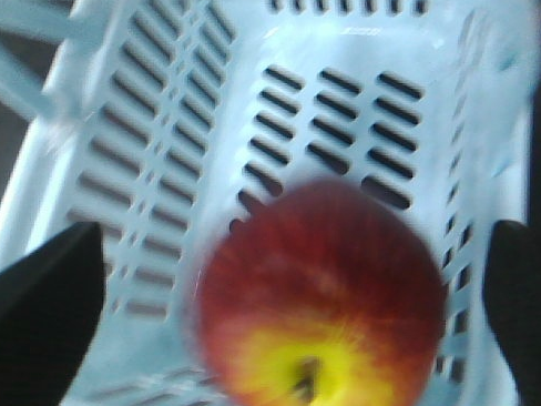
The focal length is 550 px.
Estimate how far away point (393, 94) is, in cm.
37.7
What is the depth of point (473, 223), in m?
0.233
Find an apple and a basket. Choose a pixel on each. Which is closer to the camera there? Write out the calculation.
Apple: pixel (322, 296), depth ~ 14.5 cm
Basket: pixel (265, 36), depth ~ 40.0 cm
Comparison: 14.5 < 40.0
Closer to the camera: apple
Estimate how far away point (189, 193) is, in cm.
33.5
